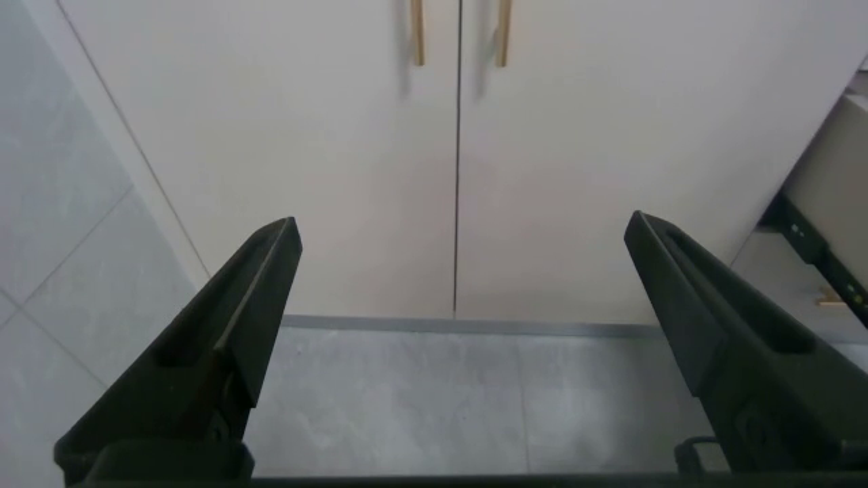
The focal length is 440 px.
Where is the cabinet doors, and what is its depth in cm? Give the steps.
Location: (610, 122)
Edge pixels: (460, 161), (794, 161)
Size in the image = 794 - 460 = 334 px
Physical size ~ 37.4 cm
Depth = focal length * physical size / size in the image = 440 * 37.4 / 334 = 49.3 cm
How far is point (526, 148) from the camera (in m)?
0.49
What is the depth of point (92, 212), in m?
0.52
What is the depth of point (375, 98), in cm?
46.5
